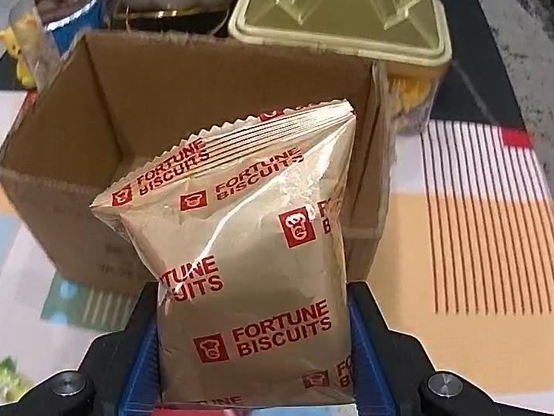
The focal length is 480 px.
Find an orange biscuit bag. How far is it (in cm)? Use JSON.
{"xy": [233, 218], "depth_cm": 9.2}
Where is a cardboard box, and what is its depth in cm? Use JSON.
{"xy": [126, 97], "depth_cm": 39.1}
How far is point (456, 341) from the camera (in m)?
0.335
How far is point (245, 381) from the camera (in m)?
0.093
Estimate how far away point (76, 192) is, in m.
0.249
